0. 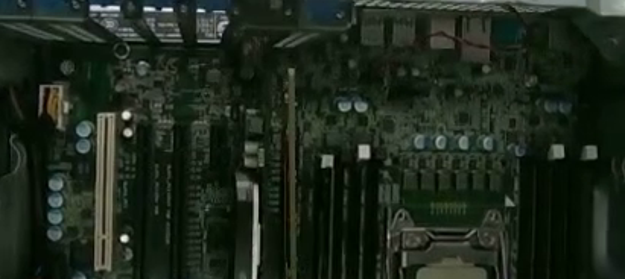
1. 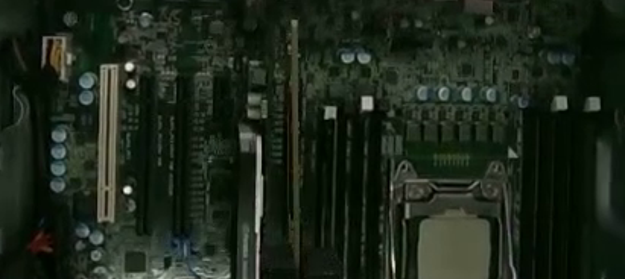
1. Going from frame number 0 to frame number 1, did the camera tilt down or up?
down
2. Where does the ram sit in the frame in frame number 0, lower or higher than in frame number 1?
lower
